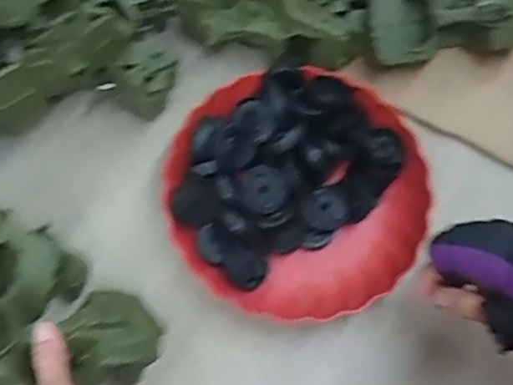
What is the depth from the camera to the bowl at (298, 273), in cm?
57.5
